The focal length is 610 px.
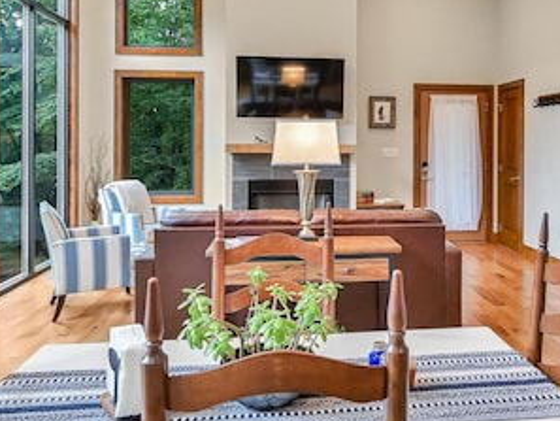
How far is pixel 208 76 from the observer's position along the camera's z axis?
726 cm

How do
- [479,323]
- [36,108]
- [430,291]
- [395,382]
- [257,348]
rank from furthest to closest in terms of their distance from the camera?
1. [36,108]
2. [479,323]
3. [430,291]
4. [257,348]
5. [395,382]

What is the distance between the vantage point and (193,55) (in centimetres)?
723

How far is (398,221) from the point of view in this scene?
11.8 feet

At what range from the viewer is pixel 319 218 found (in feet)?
12.0

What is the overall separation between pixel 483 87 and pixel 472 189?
1314 mm

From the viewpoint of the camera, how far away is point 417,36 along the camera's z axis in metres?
7.22

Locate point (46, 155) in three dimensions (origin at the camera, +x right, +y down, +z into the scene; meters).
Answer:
(-2.31, -0.59, 6.40)

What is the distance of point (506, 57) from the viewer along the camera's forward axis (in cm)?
705

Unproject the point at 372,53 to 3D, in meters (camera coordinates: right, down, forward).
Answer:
(1.15, -1.94, 7.23)

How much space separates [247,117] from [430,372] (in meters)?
5.25

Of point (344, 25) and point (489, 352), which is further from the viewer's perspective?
point (344, 25)

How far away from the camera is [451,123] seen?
24.3ft

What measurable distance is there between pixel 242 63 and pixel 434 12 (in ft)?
8.57

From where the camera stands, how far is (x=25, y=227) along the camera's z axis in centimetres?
601

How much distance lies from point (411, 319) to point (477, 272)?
2.60 meters

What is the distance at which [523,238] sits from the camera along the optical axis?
6.82 meters

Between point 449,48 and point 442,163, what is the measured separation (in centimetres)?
146

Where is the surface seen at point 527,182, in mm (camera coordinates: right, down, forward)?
(2842, -322, 6667)

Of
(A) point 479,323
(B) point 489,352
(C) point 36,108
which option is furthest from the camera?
(C) point 36,108

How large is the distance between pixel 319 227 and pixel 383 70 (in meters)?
4.36

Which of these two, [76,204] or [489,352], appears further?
[76,204]

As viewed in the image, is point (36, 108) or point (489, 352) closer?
point (489, 352)
